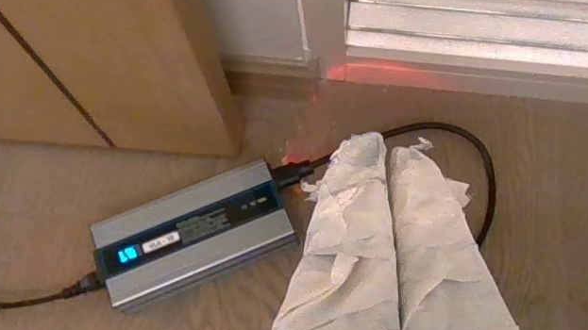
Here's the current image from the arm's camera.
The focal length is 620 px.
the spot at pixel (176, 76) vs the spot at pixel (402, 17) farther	The spot at pixel (402, 17).
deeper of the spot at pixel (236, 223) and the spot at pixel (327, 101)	The spot at pixel (327, 101).
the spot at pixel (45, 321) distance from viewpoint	74 centimeters.
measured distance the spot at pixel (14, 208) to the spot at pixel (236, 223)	30 centimeters.
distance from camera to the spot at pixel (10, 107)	71 centimeters.
